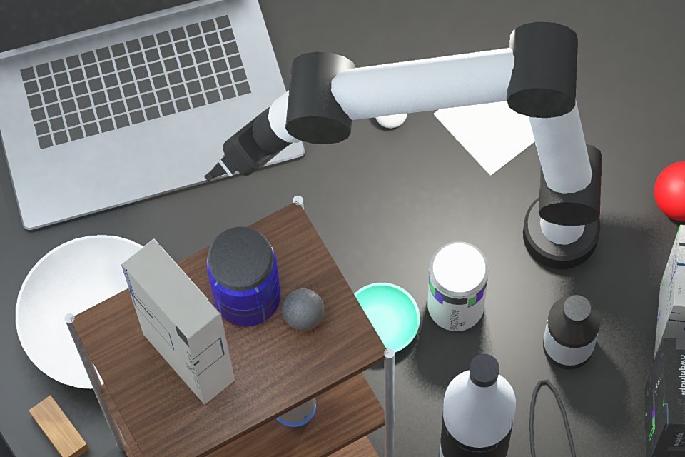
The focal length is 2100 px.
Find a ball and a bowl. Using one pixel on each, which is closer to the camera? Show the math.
Ball: at (303, 309), depth ≈ 195.6 cm
Bowl: at (390, 313), depth ≈ 244.6 cm
Compare the depths: 195.6 < 244.6
Answer: ball
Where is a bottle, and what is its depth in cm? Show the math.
Location: (478, 412)
Edge pixels: (444, 404), (514, 409)
Size in pixels = √((514 - 444)² + (409 - 404)²) = 70 px
True size ≈ 7.4 cm
Depth = focal length × true size / size in pixels = 2100 × 7.4 / 70 = 222.0 cm
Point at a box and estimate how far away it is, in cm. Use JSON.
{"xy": [179, 320], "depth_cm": 180.0}
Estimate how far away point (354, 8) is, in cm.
260.5
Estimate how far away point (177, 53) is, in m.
2.573
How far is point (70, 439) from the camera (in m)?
2.380
